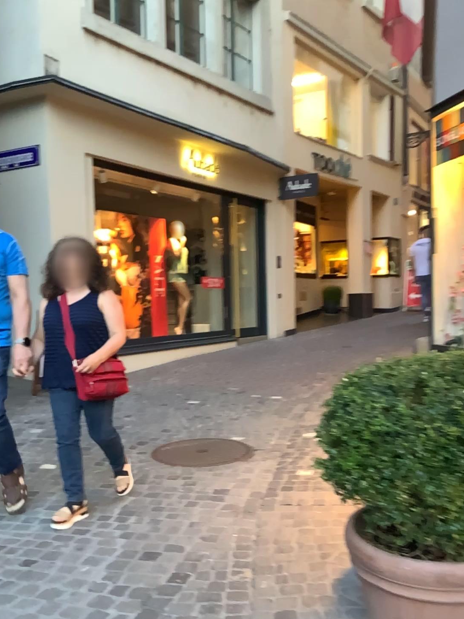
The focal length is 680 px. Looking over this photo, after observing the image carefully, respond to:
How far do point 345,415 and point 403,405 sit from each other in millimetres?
177

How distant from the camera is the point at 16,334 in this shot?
11.5ft

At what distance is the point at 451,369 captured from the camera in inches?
79.5

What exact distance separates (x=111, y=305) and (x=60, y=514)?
1.10 m

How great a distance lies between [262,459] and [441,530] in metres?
2.86

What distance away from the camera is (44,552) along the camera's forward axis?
3104 mm

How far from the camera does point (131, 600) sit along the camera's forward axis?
8.68ft

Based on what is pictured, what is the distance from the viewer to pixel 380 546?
1.88 metres

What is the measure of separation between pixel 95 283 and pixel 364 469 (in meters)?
2.13

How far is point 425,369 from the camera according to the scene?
2.05m

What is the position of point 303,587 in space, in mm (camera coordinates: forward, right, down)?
(2685, 286, 1108)

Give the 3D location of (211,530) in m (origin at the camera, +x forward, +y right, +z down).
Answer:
(3.34, -0.10, 1.09)

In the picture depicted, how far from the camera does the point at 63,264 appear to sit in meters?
3.54

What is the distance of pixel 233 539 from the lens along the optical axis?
3210 millimetres

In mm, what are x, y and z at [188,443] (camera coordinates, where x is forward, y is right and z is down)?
(4975, -316, 980)

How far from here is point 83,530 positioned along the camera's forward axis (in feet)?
11.0
